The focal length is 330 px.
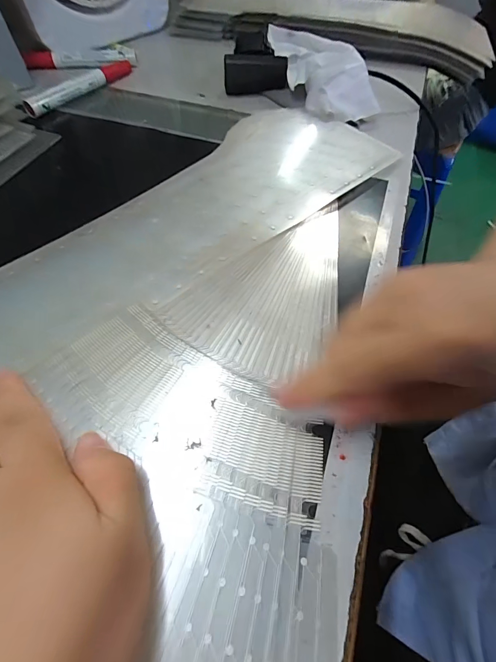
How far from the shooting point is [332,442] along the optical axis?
17.5 cm

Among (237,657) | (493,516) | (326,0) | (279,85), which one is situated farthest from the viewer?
(326,0)

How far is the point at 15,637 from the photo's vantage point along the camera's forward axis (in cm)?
9.6

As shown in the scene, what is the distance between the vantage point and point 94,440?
0.159 m

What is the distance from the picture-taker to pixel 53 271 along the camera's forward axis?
0.231 meters

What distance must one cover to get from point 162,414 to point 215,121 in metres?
0.334

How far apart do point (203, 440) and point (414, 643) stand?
0.936ft

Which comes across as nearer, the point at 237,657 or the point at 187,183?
the point at 237,657

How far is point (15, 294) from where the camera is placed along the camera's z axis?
0.729 ft

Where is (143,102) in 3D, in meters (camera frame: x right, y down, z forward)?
(-0.118, -0.257, 0.374)

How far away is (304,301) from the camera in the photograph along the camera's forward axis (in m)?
0.222

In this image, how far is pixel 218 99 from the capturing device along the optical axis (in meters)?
0.381

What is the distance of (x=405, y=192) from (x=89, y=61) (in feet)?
1.340

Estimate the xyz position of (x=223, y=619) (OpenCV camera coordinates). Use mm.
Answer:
(-10, 117, 135)

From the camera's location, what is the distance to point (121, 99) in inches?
14.90

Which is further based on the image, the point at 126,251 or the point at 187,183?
the point at 187,183

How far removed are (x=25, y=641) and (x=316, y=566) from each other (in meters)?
0.108

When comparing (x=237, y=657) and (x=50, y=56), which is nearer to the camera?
(x=237, y=657)

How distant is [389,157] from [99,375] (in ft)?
1.027

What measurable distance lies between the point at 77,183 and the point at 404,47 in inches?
18.57

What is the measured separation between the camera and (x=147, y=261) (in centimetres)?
23.0

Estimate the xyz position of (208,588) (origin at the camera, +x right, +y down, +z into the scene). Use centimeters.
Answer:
(-1.7, 10.8, 14.0)

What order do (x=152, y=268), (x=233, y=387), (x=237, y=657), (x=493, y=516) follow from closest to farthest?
(x=237, y=657), (x=233, y=387), (x=152, y=268), (x=493, y=516)
